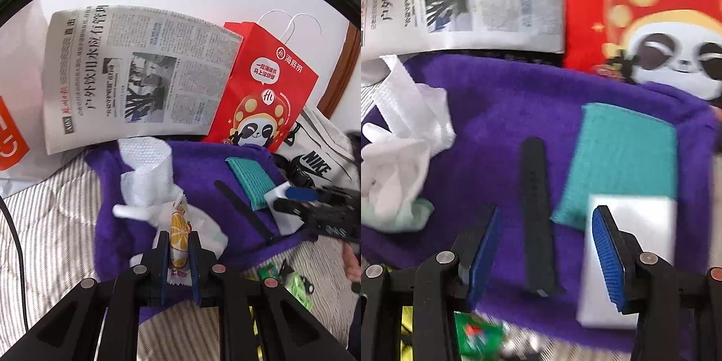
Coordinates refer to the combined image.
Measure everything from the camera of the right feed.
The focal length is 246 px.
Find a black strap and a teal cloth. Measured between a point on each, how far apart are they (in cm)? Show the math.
Black strap: pixel (538, 216), depth ~ 18.2 cm
Teal cloth: pixel (622, 156), depth ~ 19.1 cm
Gap across the image ~ 8.1 cm
Depth gap = 19.1 - 18.2 = 0.9 cm
Distance = sqrt(gap across the image**2 + depth gap**2) = sqrt(8.1**2 + 0.9**2) = 8.1 cm
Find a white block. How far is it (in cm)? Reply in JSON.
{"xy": [646, 224], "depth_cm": 12.9}
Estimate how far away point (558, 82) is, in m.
0.23
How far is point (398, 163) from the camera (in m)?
0.19
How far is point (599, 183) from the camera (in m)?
0.18
